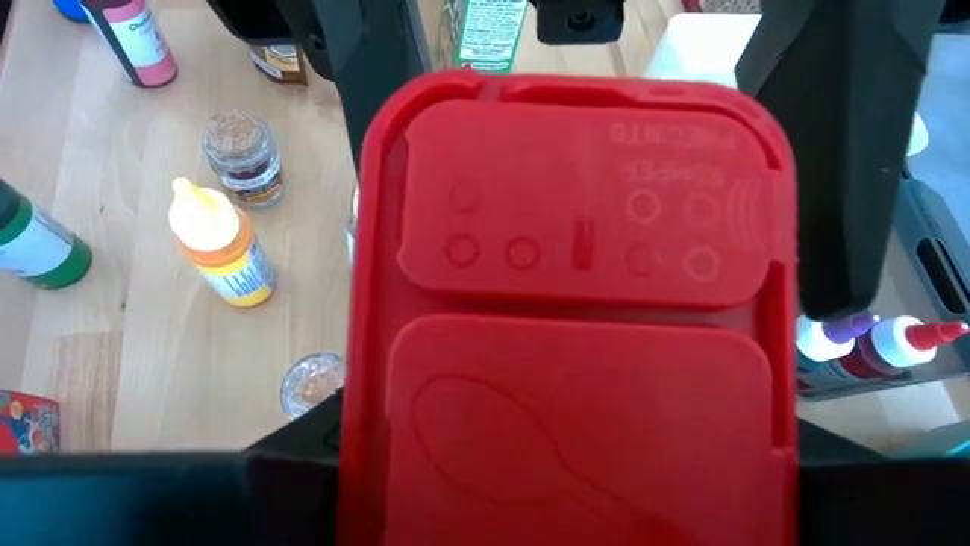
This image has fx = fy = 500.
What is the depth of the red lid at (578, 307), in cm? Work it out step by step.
Real span ≈ 4.7 cm
Opposite edges: (352, 307), (796, 307)
Apparent span = 796 - 352 = 444 px
Depth = focal length * real span / apparent span = 500 * 4.7 / 444 = 5.3 cm
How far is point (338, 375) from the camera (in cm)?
25.0
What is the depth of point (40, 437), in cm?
24.8
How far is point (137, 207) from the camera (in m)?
0.319
